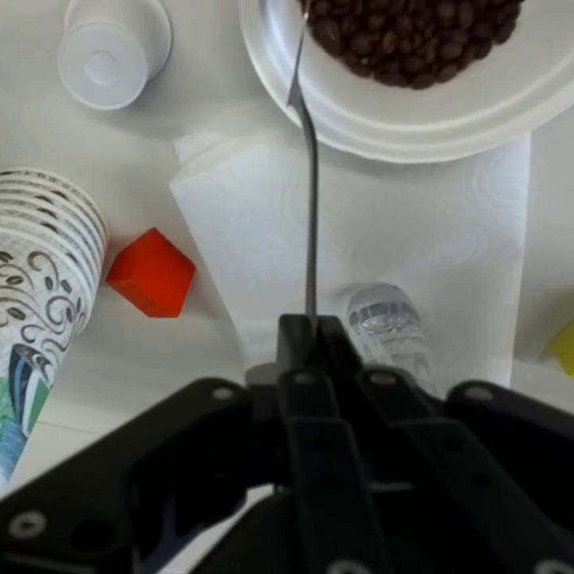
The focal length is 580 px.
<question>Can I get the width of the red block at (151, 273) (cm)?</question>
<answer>5.0</answer>
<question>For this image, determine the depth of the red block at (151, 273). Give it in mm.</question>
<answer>346</answer>
